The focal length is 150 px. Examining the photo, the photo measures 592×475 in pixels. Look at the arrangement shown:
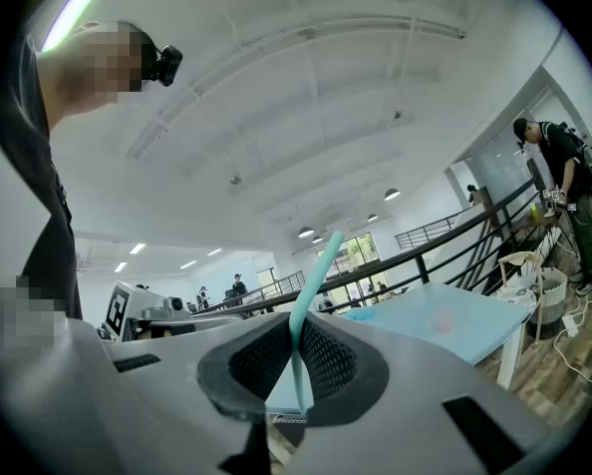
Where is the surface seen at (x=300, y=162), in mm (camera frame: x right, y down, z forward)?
(119, -1953, 3665)

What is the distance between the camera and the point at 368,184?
545.8 cm

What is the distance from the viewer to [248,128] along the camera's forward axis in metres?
2.307

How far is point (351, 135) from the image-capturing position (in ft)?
10.488

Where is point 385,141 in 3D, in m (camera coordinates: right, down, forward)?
(2.572, -2.774, 3.546)

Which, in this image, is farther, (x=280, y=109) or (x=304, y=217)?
(x=304, y=217)

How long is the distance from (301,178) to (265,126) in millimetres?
2080

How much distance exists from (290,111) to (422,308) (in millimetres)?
3191

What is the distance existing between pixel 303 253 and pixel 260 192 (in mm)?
4361

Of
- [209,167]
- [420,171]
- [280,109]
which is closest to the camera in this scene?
[280,109]

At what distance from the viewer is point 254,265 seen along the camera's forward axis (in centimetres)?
611.0

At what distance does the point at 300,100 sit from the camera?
2.058 metres

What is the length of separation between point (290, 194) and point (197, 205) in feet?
9.202

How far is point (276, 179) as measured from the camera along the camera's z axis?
4.016m

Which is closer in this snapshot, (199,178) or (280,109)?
(280,109)

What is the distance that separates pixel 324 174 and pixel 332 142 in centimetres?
119.9

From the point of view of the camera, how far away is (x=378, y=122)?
288.2 cm

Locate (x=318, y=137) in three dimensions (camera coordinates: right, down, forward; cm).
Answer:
(51.5, -228.7, 305.4)

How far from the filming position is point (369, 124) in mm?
2928

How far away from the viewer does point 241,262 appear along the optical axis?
615.6 centimetres

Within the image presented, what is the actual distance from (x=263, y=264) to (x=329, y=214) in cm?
380.0

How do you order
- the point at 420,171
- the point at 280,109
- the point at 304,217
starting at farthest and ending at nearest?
the point at 304,217 > the point at 420,171 > the point at 280,109
